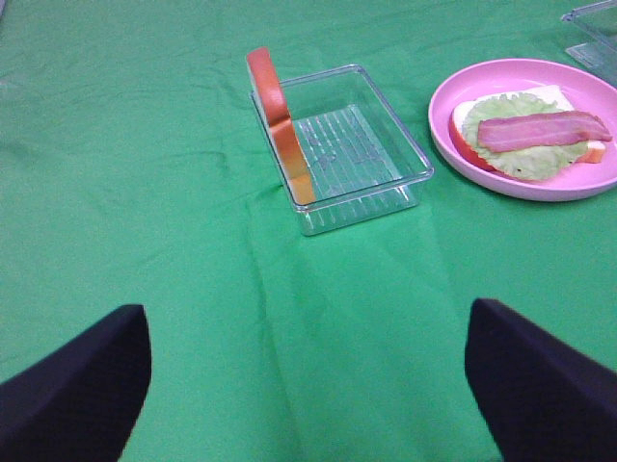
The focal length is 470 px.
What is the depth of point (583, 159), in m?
0.479
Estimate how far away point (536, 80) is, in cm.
55.8
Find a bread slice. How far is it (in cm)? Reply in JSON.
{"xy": [551, 93], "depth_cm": 53.3}
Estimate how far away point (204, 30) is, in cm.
72.2
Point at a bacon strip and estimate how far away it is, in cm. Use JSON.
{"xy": [566, 127], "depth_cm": 47.3}
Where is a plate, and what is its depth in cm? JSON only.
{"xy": [590, 93], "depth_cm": 53.3}
